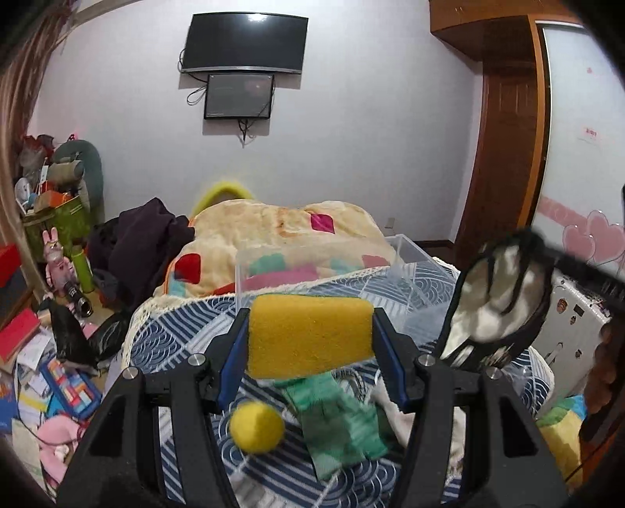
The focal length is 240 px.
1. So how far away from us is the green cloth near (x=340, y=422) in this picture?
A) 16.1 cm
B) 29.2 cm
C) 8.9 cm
A)
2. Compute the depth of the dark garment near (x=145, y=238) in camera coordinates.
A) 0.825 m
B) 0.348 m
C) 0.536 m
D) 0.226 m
C)
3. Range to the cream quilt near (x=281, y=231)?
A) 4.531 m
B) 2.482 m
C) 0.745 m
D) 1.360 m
C)
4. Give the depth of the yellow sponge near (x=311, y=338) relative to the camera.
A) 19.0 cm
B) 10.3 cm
B)
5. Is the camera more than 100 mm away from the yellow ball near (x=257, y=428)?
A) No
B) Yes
B)
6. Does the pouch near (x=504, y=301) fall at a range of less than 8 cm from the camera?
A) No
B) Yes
A)
